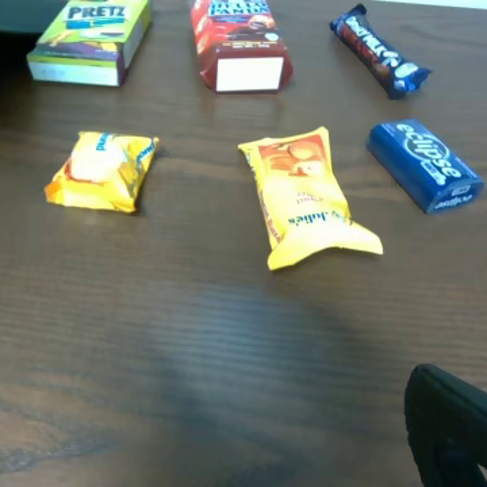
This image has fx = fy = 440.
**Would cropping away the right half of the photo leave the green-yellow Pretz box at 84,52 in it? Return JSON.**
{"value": "yes"}

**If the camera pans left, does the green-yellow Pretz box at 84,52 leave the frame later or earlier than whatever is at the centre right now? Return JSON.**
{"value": "later"}

